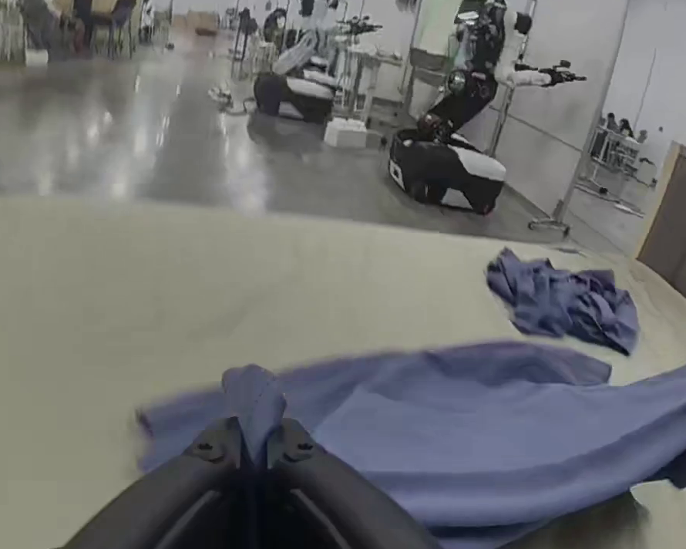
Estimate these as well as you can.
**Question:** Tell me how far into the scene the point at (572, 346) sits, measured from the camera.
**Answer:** approx. 66.3 centimeters

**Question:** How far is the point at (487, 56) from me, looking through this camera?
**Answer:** approx. 232.6 centimeters

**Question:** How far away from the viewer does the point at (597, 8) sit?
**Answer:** approx. 228.8 centimeters

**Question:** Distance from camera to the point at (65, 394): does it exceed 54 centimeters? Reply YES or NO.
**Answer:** NO

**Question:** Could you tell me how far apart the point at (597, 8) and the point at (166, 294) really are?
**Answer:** approx. 318.0 centimeters

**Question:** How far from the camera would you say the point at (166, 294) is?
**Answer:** approx. 50.5 centimeters

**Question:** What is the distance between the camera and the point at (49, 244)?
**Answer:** approx. 51.4 centimeters

